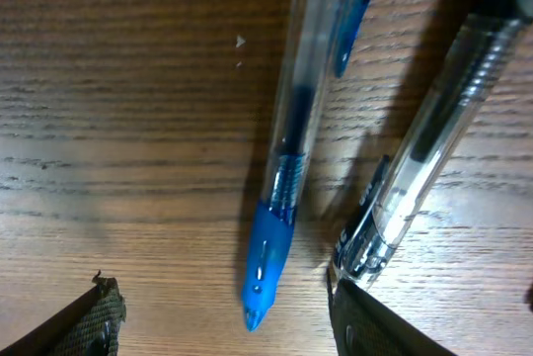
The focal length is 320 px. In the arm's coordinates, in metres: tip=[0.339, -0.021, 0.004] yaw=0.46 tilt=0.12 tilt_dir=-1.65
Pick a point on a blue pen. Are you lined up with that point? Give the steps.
Blue pen: pixel (326, 20)
Where the gripper would land: (230, 259)
Offset right in the picture ≈ 0.019 m
Offset up in the picture ≈ 0.073 m
Picture right, in the arm's axes = (cos(yaw), sin(yaw)) = (cos(0.46), sin(0.46)) = (0.896, 0.444)
Picture up, in the arm's axes = (-sin(yaw), cos(yaw)) = (-0.444, 0.896)
Move = offset right × picture right + offset up × picture up = 0.019 × (0.896, 0.444) + 0.073 × (-0.444, 0.896) = (-0.015, 0.074) m
New position = tip + move = (0.339, -0.021) + (-0.015, 0.074) = (0.324, 0.053) m
Distance to move = √((-0.015)² + 0.074²) = 0.076 m
Lined up (within 0.02 m)? 0.076 ≥ 0.02, so no
